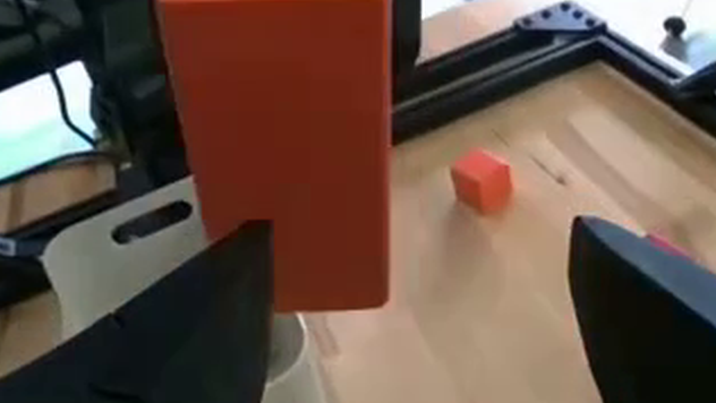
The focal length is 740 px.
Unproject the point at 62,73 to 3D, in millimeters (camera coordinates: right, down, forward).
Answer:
(-367, -160, 897)

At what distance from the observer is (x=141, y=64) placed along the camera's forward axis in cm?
51.0

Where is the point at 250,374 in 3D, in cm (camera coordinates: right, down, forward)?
(-1.3, 2.1, 9.1)

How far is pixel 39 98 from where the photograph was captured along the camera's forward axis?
281.7 cm

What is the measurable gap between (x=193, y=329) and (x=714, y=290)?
55mm

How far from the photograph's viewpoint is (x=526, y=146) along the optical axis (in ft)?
1.887

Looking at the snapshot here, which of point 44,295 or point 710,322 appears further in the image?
point 44,295

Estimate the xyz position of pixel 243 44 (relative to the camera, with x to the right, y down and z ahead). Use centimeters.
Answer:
(-1.5, -2.1, 9.6)

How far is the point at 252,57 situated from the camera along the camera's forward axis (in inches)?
3.81

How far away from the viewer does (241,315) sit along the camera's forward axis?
0.087m

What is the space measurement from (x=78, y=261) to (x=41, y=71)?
1.501 ft

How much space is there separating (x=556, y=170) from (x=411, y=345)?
180 millimetres

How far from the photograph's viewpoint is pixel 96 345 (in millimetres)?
70

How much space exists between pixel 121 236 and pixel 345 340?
0.566ft

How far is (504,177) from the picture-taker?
1.720 ft

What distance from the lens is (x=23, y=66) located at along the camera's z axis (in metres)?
0.845

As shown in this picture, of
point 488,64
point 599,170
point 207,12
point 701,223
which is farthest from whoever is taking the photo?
point 488,64

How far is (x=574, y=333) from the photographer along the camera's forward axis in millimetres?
440

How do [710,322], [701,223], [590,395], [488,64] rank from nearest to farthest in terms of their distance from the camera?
1. [710,322]
2. [590,395]
3. [701,223]
4. [488,64]

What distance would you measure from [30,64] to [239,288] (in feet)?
2.830

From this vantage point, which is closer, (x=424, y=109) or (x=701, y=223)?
(x=701, y=223)

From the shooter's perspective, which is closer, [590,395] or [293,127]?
[293,127]

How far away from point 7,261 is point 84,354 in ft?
1.806
